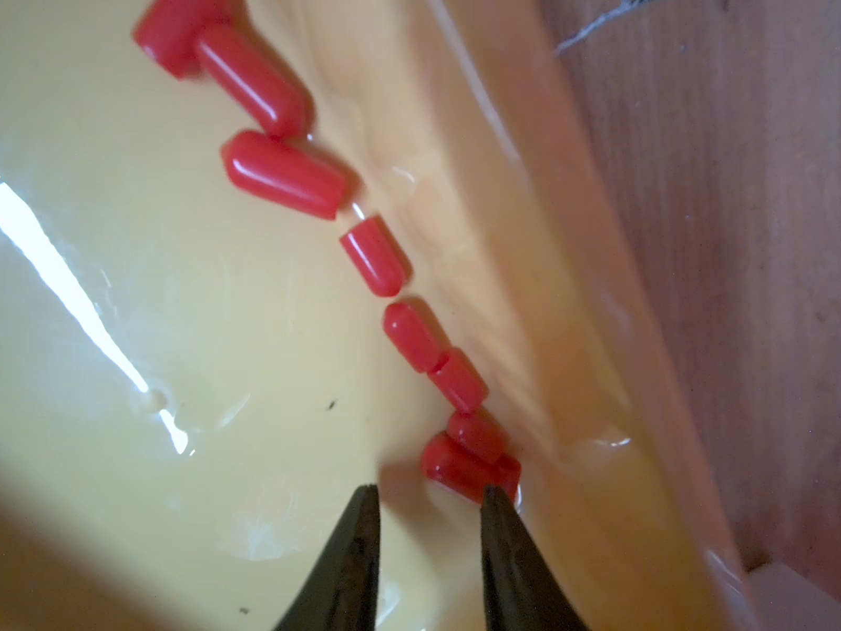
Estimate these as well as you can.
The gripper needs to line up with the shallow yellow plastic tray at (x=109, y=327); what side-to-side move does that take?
7.7 cm to the left
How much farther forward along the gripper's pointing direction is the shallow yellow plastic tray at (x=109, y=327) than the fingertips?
0.8 cm
